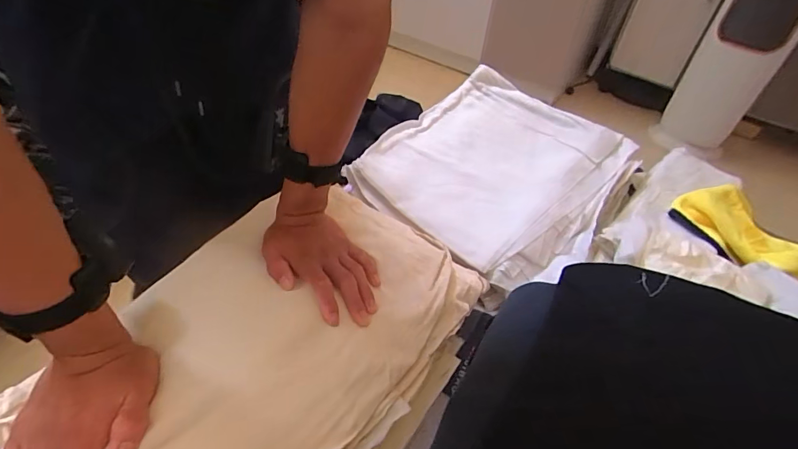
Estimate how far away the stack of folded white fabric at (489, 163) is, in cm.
67.7
